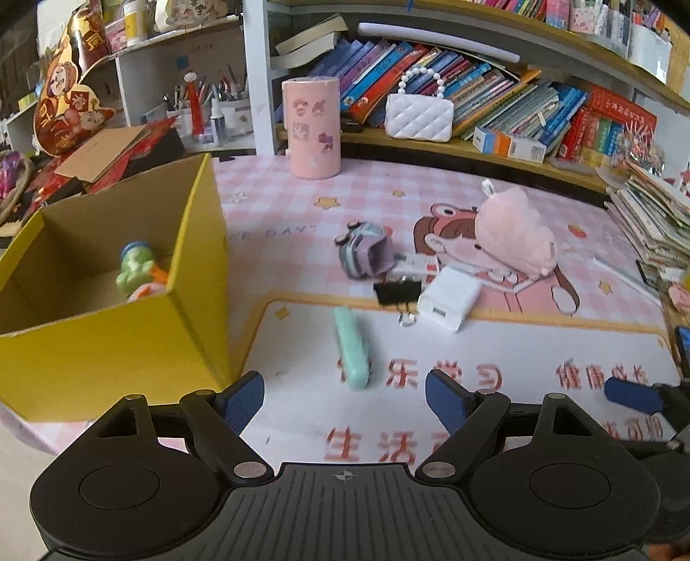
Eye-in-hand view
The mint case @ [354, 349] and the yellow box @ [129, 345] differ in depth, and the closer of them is the yellow box.
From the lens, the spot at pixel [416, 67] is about 49.1cm away.
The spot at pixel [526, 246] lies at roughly 30.9cm from the camera.
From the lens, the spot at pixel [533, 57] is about 45.0cm away.
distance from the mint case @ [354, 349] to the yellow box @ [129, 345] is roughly 15.6cm
